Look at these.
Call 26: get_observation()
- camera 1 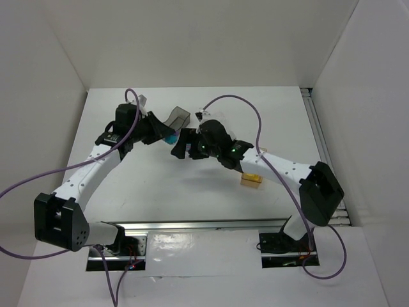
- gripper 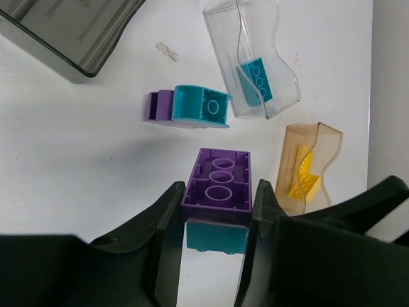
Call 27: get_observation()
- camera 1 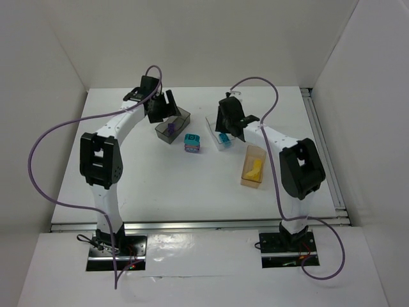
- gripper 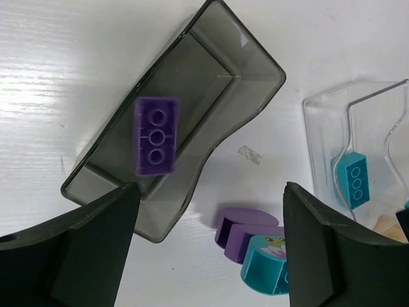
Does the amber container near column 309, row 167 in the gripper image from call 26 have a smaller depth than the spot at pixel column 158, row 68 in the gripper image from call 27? No
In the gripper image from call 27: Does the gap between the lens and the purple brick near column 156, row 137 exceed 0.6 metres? No
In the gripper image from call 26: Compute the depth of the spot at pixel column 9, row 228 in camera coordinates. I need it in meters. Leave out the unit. 0.259
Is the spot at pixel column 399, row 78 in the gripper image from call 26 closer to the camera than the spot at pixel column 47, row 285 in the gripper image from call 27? No
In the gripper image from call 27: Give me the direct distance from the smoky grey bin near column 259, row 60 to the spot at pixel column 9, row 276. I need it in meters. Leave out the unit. 0.192
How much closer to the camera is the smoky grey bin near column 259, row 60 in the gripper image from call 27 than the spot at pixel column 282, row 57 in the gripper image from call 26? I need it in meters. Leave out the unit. 0.263
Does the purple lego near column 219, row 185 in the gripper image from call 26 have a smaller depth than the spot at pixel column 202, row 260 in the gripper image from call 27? Yes
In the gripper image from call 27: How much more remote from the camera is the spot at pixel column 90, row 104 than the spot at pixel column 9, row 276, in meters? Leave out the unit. 0.168
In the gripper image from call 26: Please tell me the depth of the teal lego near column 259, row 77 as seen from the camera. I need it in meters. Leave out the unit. 0.402
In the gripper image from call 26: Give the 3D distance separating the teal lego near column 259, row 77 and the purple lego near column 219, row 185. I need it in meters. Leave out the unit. 0.301
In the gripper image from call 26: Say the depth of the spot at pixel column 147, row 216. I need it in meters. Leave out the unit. 0.096
